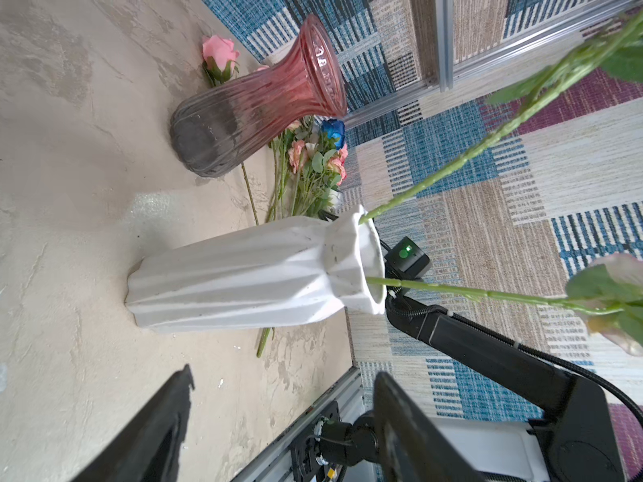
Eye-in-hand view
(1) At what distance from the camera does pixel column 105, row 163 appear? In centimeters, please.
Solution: Close to 25.2 cm.
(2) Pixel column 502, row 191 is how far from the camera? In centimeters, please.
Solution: It's about 74.1 cm away.
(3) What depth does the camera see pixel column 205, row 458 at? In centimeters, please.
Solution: It's about 30.7 cm away.
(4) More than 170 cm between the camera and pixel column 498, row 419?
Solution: no
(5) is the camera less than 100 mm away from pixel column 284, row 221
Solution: no
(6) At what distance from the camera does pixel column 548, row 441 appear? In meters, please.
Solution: The camera is 0.398 m from pixel column 548, row 441.
